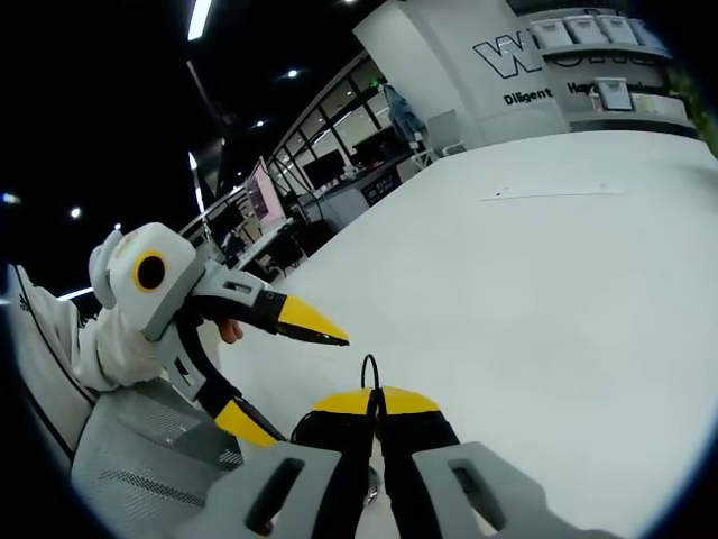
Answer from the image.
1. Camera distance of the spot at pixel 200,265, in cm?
about 14.6 cm
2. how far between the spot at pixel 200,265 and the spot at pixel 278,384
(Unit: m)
about 0.203 m
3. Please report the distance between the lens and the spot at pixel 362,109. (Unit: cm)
about 318.2 cm
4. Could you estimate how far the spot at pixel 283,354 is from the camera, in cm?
about 33.6 cm
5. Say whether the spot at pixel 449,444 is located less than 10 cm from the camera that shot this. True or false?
true
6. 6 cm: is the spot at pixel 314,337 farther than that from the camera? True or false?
true
